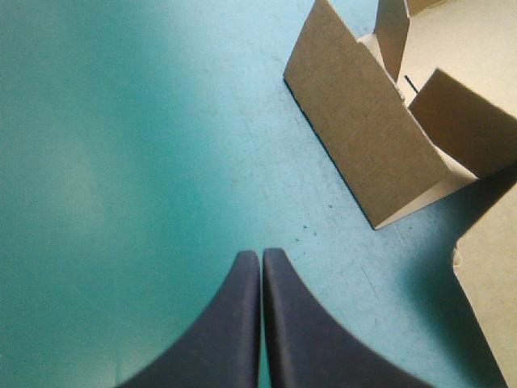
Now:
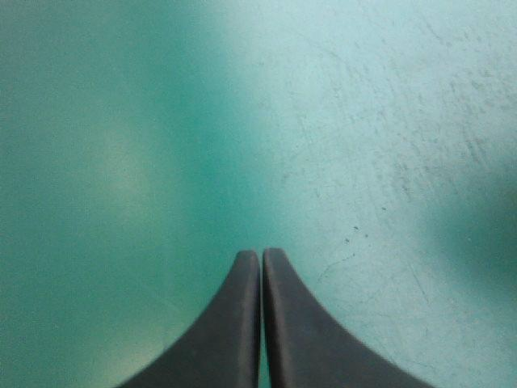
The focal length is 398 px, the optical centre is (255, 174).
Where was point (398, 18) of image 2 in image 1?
hidden
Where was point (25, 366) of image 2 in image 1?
out of view
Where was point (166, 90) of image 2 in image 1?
[109, 100]
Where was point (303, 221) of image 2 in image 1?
[254, 223]
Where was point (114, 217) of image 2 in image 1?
[59, 234]
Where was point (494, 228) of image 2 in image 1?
[432, 218]
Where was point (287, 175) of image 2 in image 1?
[236, 179]
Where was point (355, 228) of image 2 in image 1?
[304, 227]
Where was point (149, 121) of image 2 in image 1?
[93, 132]
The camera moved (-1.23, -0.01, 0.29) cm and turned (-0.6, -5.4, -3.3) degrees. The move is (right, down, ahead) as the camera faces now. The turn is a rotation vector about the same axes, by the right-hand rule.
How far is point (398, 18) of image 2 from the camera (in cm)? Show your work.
Same point in image 1: hidden, so can't triangulate
Estimated depth ≈ 42.9 cm
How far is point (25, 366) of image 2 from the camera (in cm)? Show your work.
Same point in image 1: out of view, so can't triangulate
Estimated depth ≈ 35.6 cm
